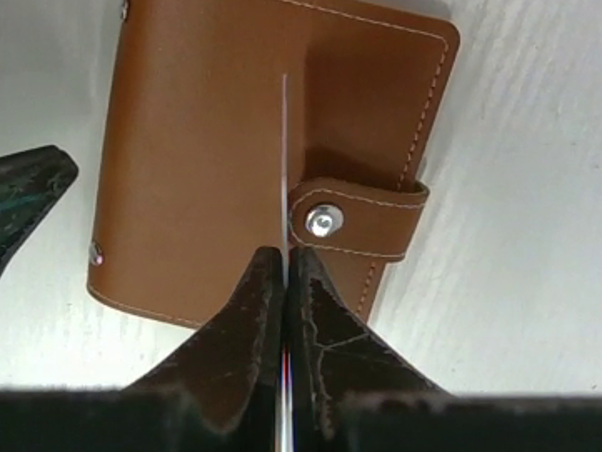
What's the depth of the card holder at (224,144) in this frame? Report lengths in inches. Round it.
7
What's the depth of the surface at (210,100) in this frame? Report lengths in inches. Round it.
7
What's the depth of the surface at (531,199) in this frame? Report lengths in inches. Round it.
8
What's the depth of the surface at (309,102) in this frame? Report lengths in inches. Round it.
7
What's the depth of the surface at (549,366) in this frame? Report lengths in inches. Round it.
9
